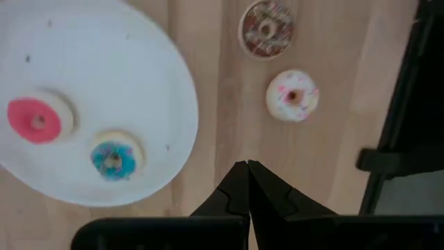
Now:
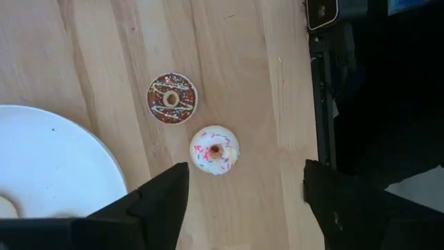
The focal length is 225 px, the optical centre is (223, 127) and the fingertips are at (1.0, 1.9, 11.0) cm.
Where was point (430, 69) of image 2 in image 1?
out of view
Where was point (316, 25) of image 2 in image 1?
out of view
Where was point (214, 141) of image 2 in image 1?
[300, 85]
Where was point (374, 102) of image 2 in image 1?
out of view
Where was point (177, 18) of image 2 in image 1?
out of view
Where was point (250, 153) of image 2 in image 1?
[322, 108]
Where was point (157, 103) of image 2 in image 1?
[252, 30]
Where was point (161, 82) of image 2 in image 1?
[265, 6]
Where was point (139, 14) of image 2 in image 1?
out of view
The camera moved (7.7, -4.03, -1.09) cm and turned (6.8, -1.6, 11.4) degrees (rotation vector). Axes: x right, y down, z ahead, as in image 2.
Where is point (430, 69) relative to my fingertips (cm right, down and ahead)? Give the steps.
Match in image 1: out of view, so can't triangulate
Estimated depth ≈ 23.9 cm
Right of the camera ≈ 22.2 cm
Down from the camera ≈ -6.2 cm
Offset = (right, down, depth) − fingertips = (22.2, -6.2, 23.9) − (1.0, 1.9, 11.0) = (21.2, -8.1, 12.9) cm
Between the fingers? no
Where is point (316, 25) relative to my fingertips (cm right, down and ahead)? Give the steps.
Match in image 1: out of view, so can't triangulate
Estimated depth ≈ 20.1 cm
Right of the camera = (x − centre x) × depth / focal length = (316 − 223) × 20.1 / 225 = 8.3 cm
Down from the camera = (y − centre y) × depth / focal length = (25 − 127) × 20.1 / 225 = -9.1 cm
Offset = (right, down, depth) − fingertips = (8.3, -9.1, 20.1) − (1.0, 1.9, 11.0) = (7.3, -11.0, 9.1) cm
Between the fingers? no
